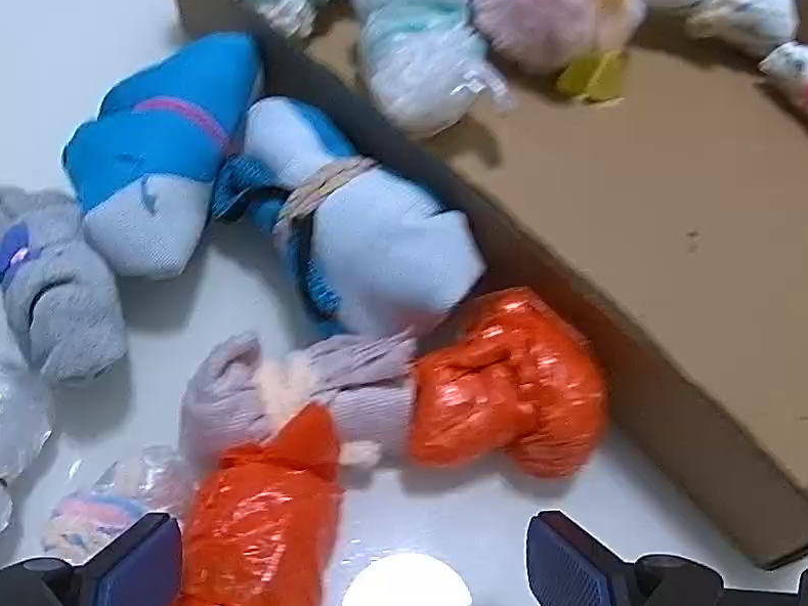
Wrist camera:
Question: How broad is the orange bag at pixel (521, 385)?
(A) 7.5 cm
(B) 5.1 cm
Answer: (B) 5.1 cm

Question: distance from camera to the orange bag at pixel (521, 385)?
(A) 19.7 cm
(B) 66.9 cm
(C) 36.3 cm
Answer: (A) 19.7 cm

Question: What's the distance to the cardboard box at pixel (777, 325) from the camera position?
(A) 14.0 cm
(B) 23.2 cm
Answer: (B) 23.2 cm

